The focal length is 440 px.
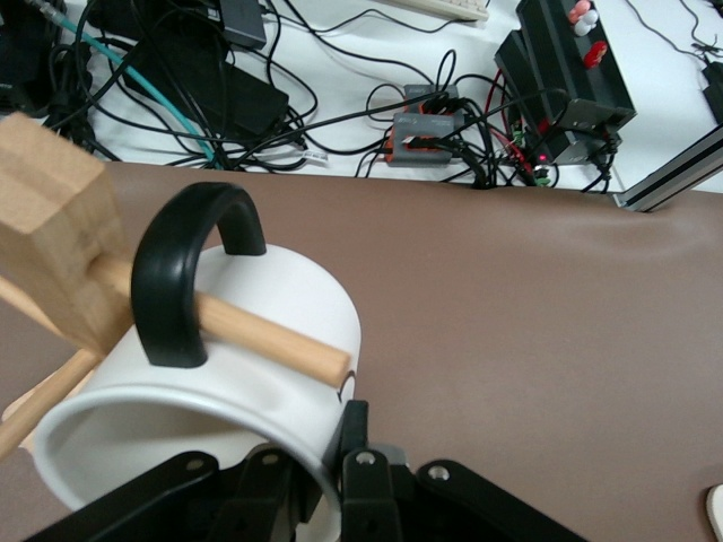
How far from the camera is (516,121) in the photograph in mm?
719

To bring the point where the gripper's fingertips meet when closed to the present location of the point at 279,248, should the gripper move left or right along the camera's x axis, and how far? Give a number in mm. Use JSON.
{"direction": "left", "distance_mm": 23}

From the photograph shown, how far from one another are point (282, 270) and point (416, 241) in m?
0.408

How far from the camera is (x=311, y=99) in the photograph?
1.995 ft

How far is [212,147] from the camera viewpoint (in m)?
0.503

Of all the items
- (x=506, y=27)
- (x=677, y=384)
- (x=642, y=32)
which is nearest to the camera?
(x=677, y=384)

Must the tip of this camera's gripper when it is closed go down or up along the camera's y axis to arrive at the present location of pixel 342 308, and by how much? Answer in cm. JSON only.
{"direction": "up", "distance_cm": 5.0}

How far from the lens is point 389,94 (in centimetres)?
65.9

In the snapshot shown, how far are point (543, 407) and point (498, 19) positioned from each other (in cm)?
73.5

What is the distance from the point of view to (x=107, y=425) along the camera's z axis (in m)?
0.155

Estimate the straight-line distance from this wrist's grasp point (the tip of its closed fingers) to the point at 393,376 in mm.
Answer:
314

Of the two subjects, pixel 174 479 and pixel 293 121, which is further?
pixel 293 121

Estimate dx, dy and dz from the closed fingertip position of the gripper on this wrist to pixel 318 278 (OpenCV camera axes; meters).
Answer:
(-0.008, -0.061, 0.002)

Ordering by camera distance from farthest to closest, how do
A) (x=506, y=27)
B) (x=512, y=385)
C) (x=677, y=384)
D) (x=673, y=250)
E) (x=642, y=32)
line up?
(x=642, y=32) > (x=506, y=27) > (x=673, y=250) > (x=677, y=384) > (x=512, y=385)

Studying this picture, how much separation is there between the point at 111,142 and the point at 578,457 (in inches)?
25.36

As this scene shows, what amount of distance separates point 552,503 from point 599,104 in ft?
1.752

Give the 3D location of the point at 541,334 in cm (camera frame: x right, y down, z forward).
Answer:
(22.5, 7.5, 55.6)

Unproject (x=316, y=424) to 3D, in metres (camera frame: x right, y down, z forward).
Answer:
(-0.014, 0.043, 0.126)

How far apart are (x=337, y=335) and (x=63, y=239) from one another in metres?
0.087

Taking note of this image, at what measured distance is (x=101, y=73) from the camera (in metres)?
0.516

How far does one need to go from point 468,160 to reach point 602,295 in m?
0.275

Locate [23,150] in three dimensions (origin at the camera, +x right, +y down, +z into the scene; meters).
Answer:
(-0.080, -0.029, 0.101)

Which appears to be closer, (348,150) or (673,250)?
(348,150)

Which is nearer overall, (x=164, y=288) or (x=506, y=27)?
(x=164, y=288)

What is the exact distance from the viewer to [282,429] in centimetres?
11.5

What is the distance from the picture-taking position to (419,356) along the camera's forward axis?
492mm

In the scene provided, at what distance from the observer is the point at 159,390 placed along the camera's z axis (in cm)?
11.1
